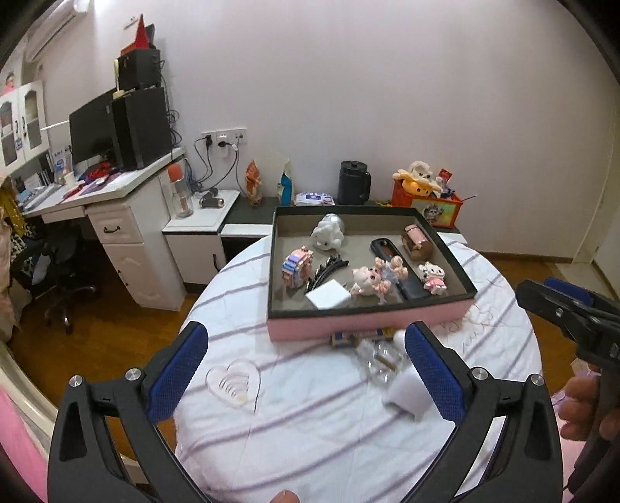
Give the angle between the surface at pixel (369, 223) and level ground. ~76°
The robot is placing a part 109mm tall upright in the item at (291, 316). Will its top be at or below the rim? No
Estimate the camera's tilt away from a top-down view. ~52°
